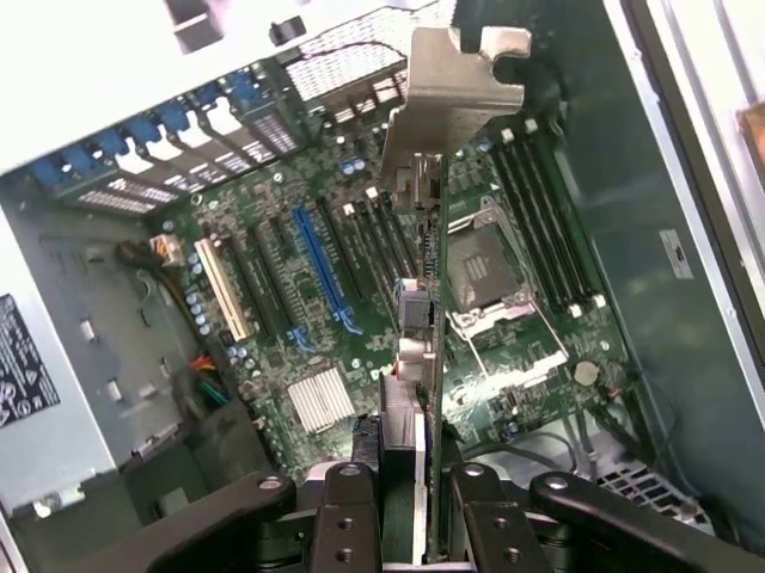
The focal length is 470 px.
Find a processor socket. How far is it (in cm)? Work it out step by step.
Position in the image: (485, 257)
Edge pixels: (463, 217), (496, 323)
Size in the image = sqrt((496 - 463)**2 + (323 - 217)**2) = 111 px
Actual size ~ 8.9 cm
Distance = focal length * actual size / size in the image = 470 * 8.9 / 111 = 37.7 cm
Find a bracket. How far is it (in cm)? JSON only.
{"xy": [460, 96], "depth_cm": 9.4}
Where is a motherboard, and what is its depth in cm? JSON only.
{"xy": [274, 346], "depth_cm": 39.0}
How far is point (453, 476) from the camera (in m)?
0.104
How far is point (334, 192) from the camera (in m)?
0.382
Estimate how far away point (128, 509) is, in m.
0.249
